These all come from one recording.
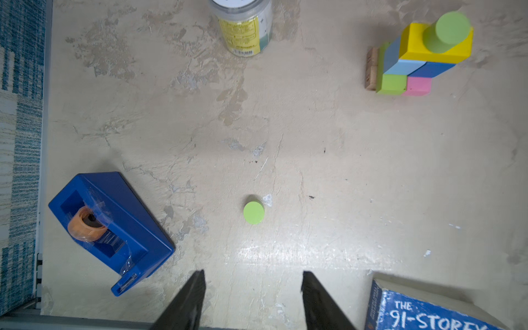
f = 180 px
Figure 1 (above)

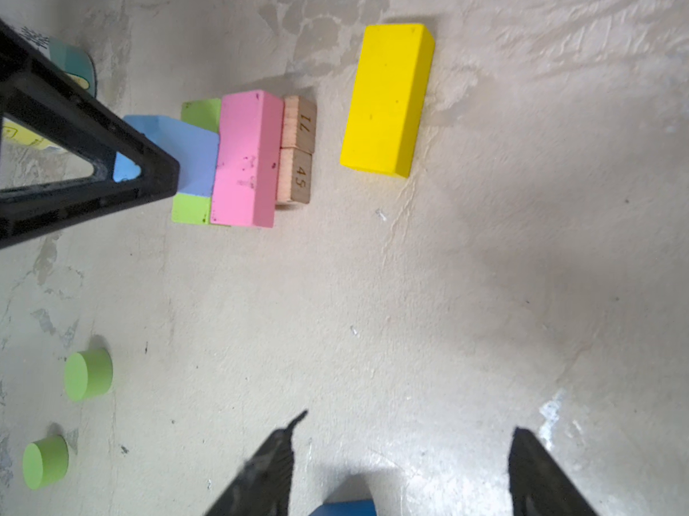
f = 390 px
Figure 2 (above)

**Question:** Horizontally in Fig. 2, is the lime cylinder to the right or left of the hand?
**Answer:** Left.

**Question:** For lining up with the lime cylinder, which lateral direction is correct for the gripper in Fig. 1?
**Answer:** Right.

